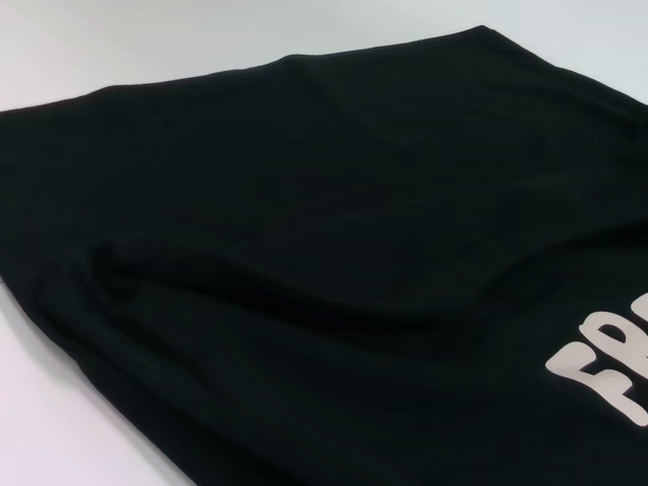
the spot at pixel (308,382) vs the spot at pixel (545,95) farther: the spot at pixel (545,95)
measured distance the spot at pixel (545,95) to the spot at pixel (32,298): 43.1 cm
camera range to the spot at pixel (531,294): 32.2 cm
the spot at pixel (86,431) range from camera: 22.9 cm
